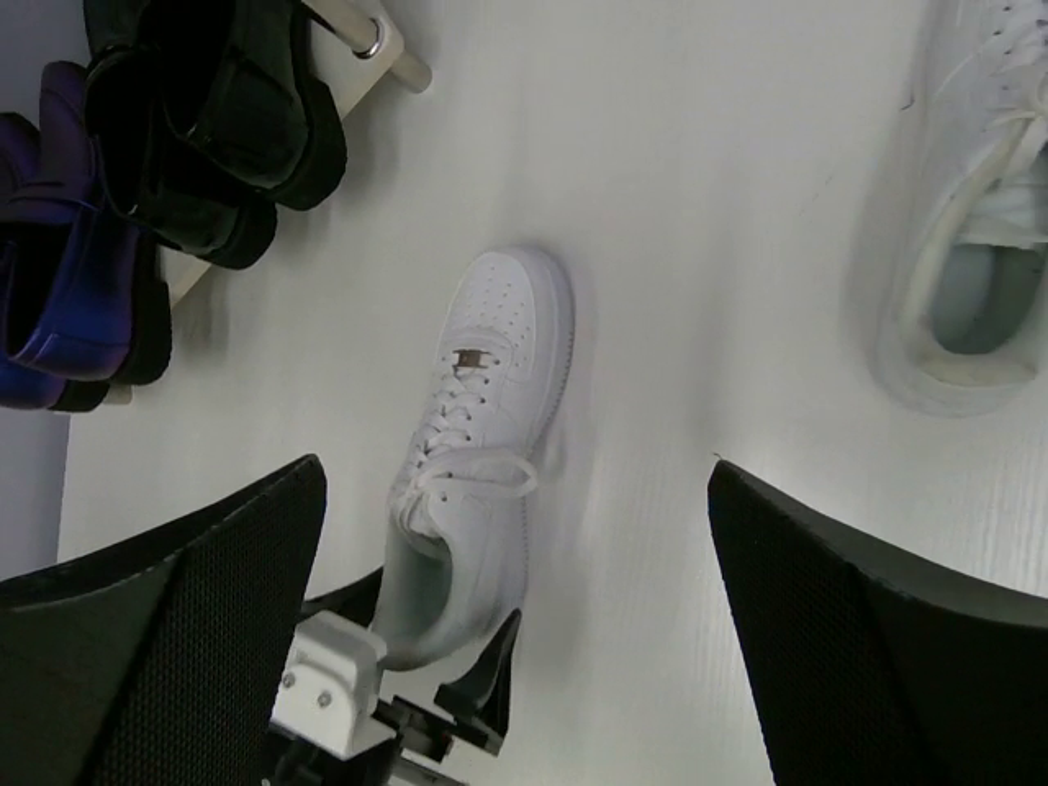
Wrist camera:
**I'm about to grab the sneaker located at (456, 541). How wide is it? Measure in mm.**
82 millimetres.

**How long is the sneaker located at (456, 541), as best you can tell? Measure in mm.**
268 millimetres.

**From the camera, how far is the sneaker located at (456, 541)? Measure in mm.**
382 millimetres.

